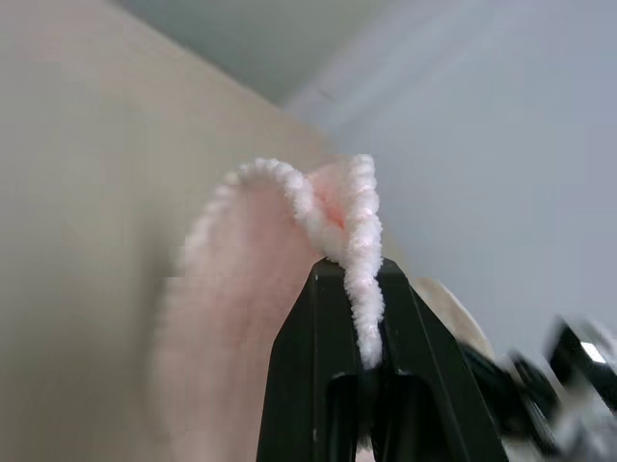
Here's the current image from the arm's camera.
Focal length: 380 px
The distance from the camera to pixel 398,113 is 80 cm.
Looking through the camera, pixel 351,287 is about 7 cm away.
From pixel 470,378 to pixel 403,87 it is 83 cm.
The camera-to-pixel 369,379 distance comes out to 6 cm.
